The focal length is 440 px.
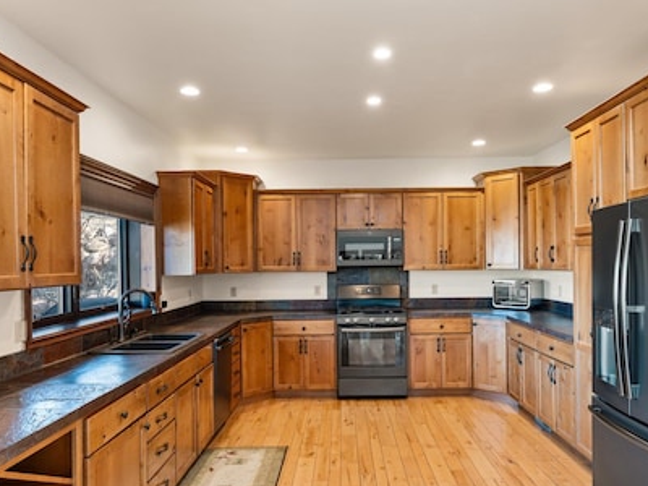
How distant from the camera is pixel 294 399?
188 inches

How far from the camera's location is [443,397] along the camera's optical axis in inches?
185

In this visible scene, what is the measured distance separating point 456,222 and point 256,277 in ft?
8.19

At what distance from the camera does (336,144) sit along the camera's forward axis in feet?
15.8

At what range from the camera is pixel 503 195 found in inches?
192

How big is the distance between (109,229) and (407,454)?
3.02 metres

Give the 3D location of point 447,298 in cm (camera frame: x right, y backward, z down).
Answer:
(155, -535, 70)

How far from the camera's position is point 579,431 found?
3.03 m

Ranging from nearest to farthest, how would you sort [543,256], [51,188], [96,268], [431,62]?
1. [51,188]
2. [431,62]
3. [96,268]
4. [543,256]

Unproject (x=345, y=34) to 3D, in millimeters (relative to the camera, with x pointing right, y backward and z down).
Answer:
(129, -2512, -1152)

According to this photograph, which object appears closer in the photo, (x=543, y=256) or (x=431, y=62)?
(x=431, y=62)

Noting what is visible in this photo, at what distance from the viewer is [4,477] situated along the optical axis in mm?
1447

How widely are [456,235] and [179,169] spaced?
10.5 ft

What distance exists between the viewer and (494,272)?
5.36 metres

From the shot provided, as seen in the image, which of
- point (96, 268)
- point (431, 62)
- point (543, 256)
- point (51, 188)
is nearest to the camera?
point (51, 188)

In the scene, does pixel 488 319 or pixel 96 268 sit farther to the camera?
pixel 488 319

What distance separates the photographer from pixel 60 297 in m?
3.04

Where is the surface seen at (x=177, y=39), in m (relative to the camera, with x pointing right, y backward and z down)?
(-0.82, -2.59, -1.14)

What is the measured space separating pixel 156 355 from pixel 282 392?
7.78ft

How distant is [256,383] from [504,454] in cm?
258

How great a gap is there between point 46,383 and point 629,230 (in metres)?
2.94

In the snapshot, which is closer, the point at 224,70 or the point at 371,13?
the point at 371,13

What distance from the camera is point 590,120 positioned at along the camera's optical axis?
276 cm
